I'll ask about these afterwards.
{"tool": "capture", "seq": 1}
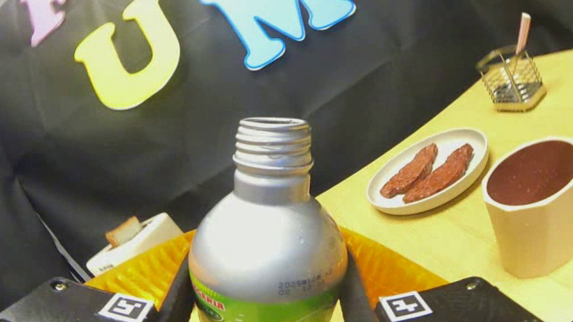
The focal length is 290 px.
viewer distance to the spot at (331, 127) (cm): 65.1
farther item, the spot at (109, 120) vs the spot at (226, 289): spot at (109, 120)
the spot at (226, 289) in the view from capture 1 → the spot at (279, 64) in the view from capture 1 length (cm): 61.5
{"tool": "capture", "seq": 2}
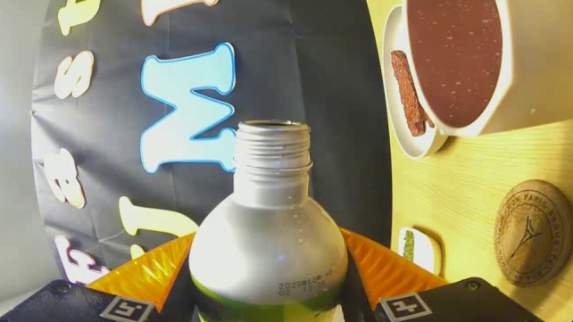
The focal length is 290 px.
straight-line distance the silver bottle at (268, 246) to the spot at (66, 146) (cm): 103.0
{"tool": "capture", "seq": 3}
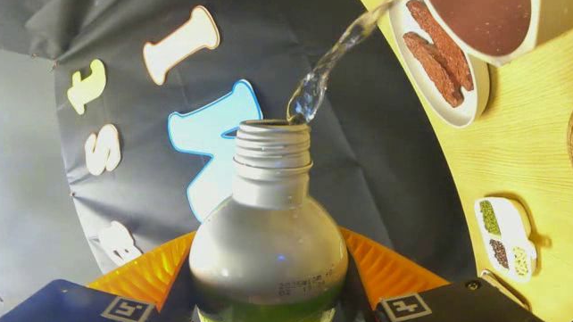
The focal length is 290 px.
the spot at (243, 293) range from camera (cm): 9.4
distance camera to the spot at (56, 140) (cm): 107.2
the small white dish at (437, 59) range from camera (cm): 30.6
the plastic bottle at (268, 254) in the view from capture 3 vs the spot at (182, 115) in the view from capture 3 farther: spot at (182, 115) in the view from capture 3
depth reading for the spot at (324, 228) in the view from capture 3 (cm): 10.9
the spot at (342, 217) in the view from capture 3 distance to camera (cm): 62.2
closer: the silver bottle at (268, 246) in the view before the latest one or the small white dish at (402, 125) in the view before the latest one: silver bottle
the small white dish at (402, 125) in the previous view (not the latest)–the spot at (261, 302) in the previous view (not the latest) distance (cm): 36.0
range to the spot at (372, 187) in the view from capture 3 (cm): 59.8
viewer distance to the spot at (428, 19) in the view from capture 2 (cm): 10.4
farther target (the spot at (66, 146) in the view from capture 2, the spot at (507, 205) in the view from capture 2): spot at (66, 146) in the view from capture 2
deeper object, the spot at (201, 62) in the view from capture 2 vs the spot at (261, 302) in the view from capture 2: spot at (201, 62) in the view from capture 2
